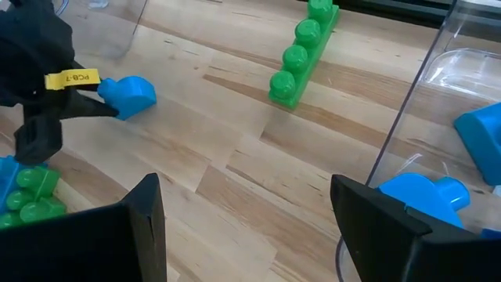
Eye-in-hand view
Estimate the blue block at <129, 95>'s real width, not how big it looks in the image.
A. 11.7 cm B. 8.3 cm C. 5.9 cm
C

